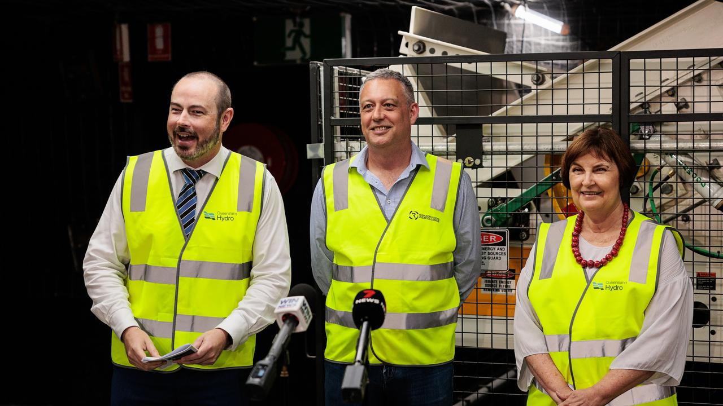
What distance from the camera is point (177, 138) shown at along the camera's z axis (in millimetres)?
2504

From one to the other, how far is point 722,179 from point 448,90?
1.19m

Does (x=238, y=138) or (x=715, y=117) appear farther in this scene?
(x=238, y=138)

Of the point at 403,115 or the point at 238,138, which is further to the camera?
the point at 238,138

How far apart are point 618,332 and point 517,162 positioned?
1024 millimetres

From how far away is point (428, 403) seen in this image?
2473 mm

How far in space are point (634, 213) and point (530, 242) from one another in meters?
0.73

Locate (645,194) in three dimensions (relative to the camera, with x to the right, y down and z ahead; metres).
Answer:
(1.20, -0.03, 3.06)

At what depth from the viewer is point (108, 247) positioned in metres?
2.54

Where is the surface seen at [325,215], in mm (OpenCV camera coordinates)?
(-131, 44, 2658)

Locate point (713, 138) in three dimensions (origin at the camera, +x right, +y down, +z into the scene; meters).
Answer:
(1.45, -0.26, 3.00)

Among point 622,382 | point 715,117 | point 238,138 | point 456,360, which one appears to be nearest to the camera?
point 622,382

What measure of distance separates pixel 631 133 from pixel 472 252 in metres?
0.91

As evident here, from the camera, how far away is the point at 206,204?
8.29 feet

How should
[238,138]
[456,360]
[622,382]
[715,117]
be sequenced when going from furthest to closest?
[238,138] → [456,360] → [715,117] → [622,382]

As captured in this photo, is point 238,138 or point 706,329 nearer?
point 706,329

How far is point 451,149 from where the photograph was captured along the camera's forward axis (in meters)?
3.18

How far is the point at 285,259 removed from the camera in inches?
101

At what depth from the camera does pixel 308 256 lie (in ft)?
20.9

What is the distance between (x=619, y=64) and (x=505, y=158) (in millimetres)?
624

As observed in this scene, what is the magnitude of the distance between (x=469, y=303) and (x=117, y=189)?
150 centimetres

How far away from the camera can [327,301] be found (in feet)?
8.64

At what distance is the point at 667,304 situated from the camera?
2324 mm
